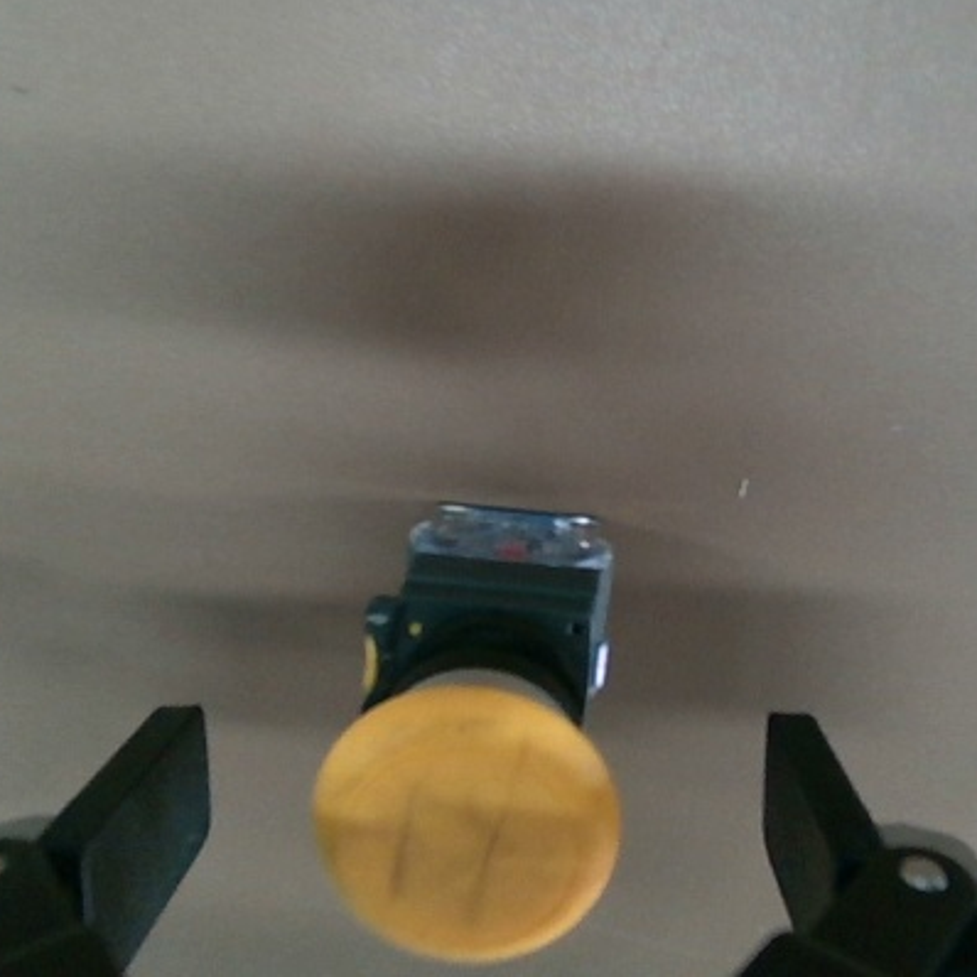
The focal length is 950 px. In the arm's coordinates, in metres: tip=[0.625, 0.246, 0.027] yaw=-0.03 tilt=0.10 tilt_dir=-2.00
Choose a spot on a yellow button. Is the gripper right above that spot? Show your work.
Yellow button: pixel (462, 799)
Where the gripper would land: (496, 737)
Gap right in the picture ≈ 0.001 m
Gap up in the picture ≈ 0.021 m, ignoring height (the point only appears below the landing spot because of the viewpoint)
Picture right, in the arm's axes = (cos(yaw), sin(yaw)) = (cos(-0.03), sin(-0.03)) = (1.000, -0.030)
Picture up, in the arm's axes = (-sin(yaw), cos(yaw)) = (0.030, 1.000)
Move = gap right × picture right + gap up × picture up = 0.001 × (1.000, -0.030) + 0.021 × (0.030, 1.000) = (0.002, 0.021) m
Target = tip + move = (0.625, 0.246) + (0.002, 0.021) = (0.627, 0.267) m
Distance to move = √(0.002² + 0.021²) = 0.021 m
Lined up (within 0.02 m)? 0.021 ≥ 0.02, so no
